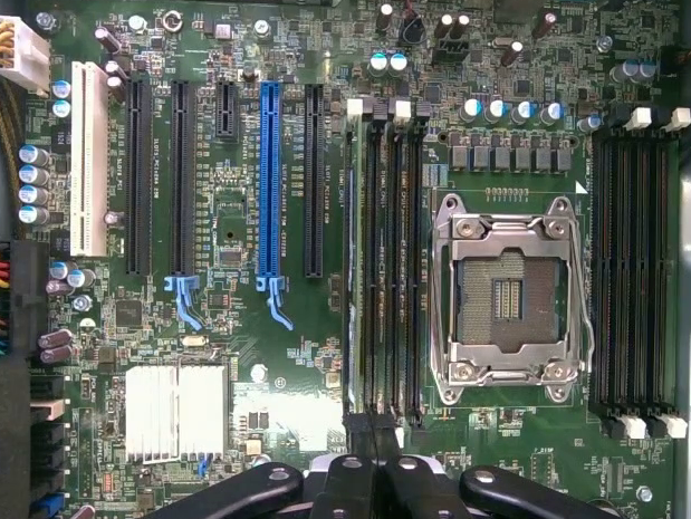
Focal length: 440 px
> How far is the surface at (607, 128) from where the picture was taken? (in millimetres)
209 mm
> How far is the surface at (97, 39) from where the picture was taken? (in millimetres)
208 mm
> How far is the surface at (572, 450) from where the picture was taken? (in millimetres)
219 mm
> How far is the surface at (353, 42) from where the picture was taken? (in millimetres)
215 mm
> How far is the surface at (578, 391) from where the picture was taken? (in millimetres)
218 mm
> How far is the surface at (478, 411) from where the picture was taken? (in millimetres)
216 mm
